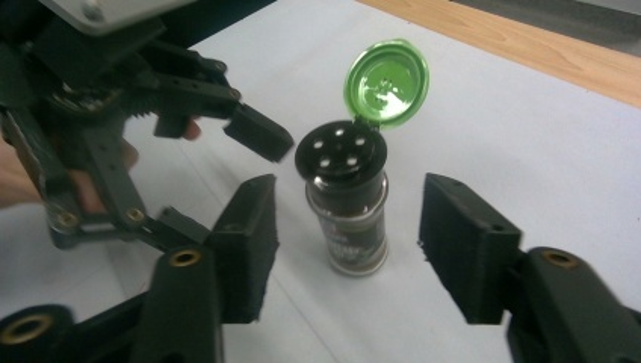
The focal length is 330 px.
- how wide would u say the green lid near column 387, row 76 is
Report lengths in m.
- 0.037 meters
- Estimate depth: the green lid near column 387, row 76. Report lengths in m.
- 0.157 meters
